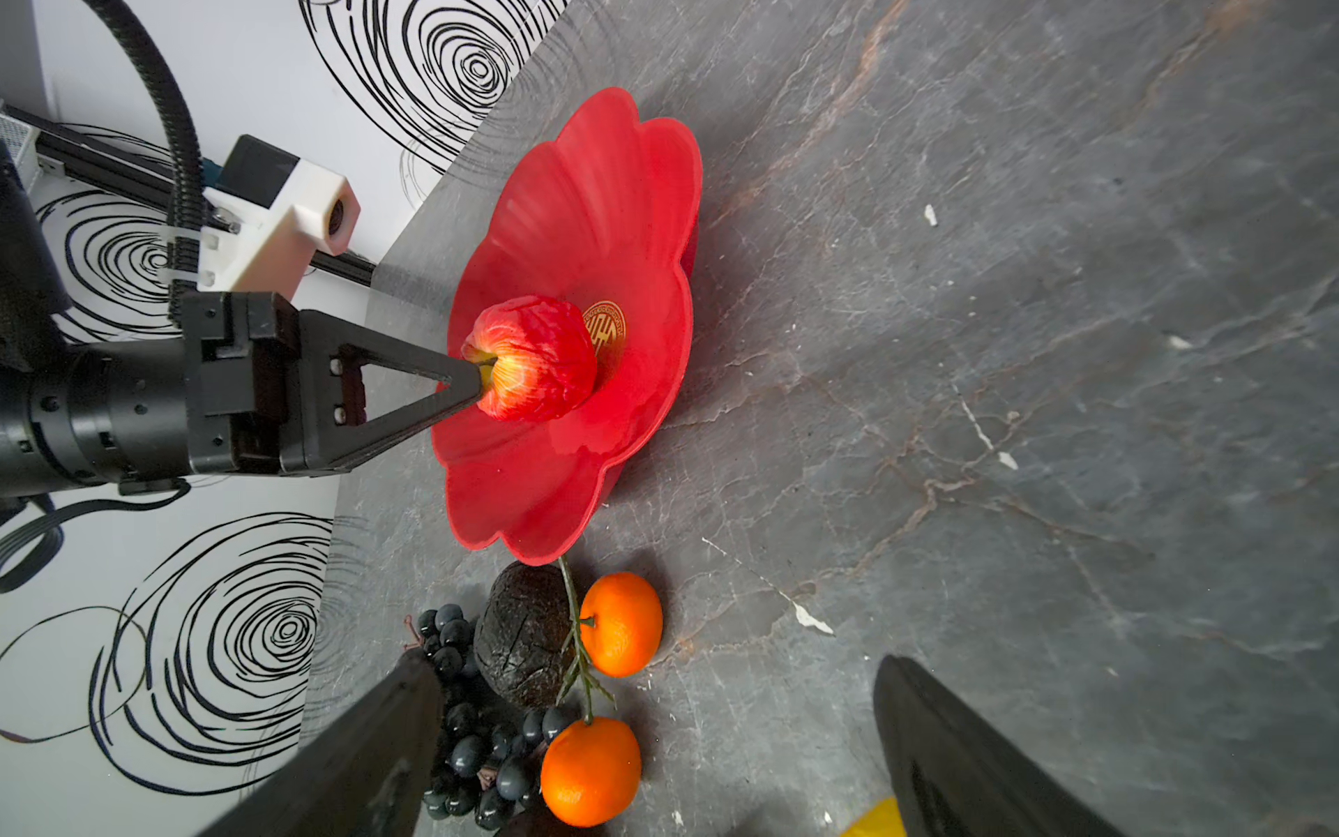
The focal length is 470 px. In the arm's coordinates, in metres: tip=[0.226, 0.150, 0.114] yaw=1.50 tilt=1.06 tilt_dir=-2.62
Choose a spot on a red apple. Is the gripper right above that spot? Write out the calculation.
Red apple: pixel (532, 347)
Spot straight below the gripper: (856, 642)
Error right in the picture ≈ -0.123 m
Error up in the picture ≈ 0.130 m
Picture right, in the arm's axes = (cos(yaw), sin(yaw)) = (cos(1.50), sin(1.50)) = (0.071, 0.997)
Picture up, in the arm's axes = (-sin(yaw), cos(yaw)) = (-0.997, 0.071)
Move = error right × picture right + error up × picture up = -0.123 × (0.071, 0.997) + 0.130 × (-0.997, 0.071) = (-0.138, -0.113) m
Goal = tip + move = (0.226, 0.150) + (-0.138, -0.113) = (0.088, 0.037) m
Distance to move = √((-0.138)² + (-0.113)²) = 0.178 m
Lined up (within 0.02 m)? 0.178 ≥ 0.02, so no
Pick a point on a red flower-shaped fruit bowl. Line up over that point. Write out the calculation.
Red flower-shaped fruit bowl: pixel (593, 231)
Spot straight below the gripper: (856, 642)
Error right in the picture ≈ -0.137 m
Error up in the picture ≈ 0.234 m
Picture right, in the arm's axes = (cos(yaw), sin(yaw)) = (cos(1.50), sin(1.50)) = (0.071, 0.997)
Picture up, in the arm's axes = (-sin(yaw), cos(yaw)) = (-0.997, 0.071)
Move = error right × picture right + error up × picture up = -0.137 × (0.071, 0.997) + 0.234 × (-0.997, 0.071) = (-0.243, -0.120) m
Goal = tip + move = (0.226, 0.150) + (-0.243, -0.120) = (-0.017, 0.030) m
Distance to move = √((-0.243)² + (-0.120)²) = 0.271 m
Lined up already (within 0.02 m)? 0.271 ≥ 0.02, so no
